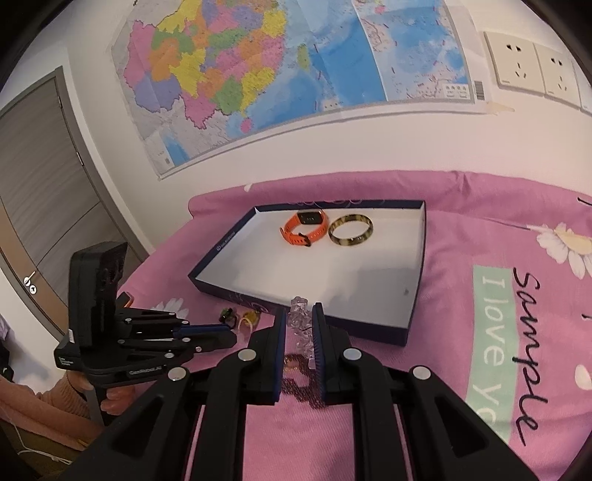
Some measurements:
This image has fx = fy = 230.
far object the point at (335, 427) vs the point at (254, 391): The point at (335, 427).
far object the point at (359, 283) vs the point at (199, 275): The point at (199, 275).
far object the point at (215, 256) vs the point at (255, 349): The point at (215, 256).
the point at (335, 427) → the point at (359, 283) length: 0.148 m.
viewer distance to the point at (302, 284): 0.265 m.
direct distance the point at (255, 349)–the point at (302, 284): 0.185 m.
